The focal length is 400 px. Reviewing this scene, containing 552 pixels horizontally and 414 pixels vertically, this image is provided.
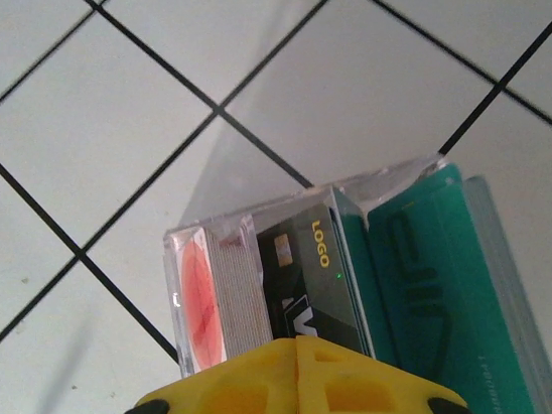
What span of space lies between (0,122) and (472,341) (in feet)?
0.815

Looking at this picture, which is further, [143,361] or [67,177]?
[67,177]

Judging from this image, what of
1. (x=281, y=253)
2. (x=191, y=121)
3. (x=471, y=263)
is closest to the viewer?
(x=471, y=263)

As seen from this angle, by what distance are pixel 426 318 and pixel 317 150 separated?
103mm

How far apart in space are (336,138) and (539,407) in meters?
0.136

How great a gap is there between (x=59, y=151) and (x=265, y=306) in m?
0.151

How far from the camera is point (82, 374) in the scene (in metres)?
0.185

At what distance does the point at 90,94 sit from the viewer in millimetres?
218

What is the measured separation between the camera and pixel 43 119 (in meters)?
0.218

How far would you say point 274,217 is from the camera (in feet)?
0.445

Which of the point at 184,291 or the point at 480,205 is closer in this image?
the point at 480,205

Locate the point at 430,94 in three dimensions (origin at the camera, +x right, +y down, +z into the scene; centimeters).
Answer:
(7.7, -5.6, 19.6)

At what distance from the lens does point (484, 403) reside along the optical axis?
0.103 m

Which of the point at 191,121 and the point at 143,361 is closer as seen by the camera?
the point at 143,361

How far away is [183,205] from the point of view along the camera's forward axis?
0.198 meters

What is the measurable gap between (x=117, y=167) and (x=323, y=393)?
0.574 ft

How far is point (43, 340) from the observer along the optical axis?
19.1 cm

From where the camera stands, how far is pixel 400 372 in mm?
71

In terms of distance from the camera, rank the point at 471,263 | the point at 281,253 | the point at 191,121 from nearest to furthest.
the point at 471,263 → the point at 281,253 → the point at 191,121

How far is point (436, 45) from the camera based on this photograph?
0.660 feet

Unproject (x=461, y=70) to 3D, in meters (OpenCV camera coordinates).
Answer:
(0.093, -0.069, 0.197)

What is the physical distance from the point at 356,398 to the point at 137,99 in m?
0.192

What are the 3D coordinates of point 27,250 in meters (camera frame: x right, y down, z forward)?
(-0.125, 0.022, 0.202)
